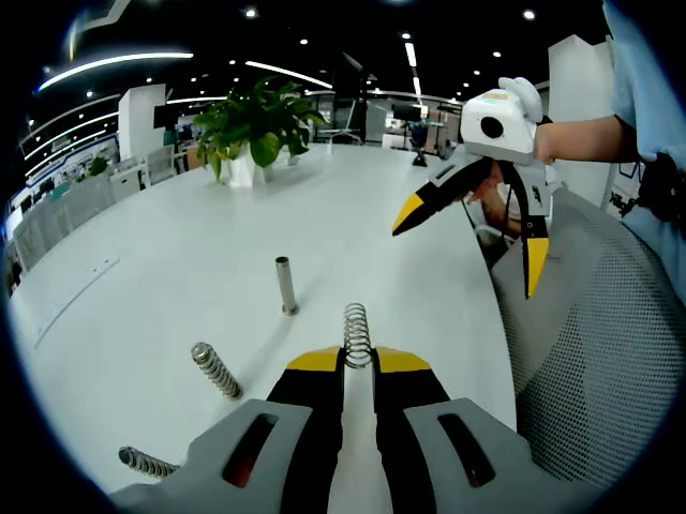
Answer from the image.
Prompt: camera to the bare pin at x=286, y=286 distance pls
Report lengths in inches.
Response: 7.4

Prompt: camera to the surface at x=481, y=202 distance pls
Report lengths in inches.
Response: 37.9

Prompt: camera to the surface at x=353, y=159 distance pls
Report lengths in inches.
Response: 39.7

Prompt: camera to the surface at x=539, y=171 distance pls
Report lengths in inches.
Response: 6.0

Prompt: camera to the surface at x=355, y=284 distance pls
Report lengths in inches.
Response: 9.7

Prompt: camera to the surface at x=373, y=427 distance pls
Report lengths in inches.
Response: 4.6

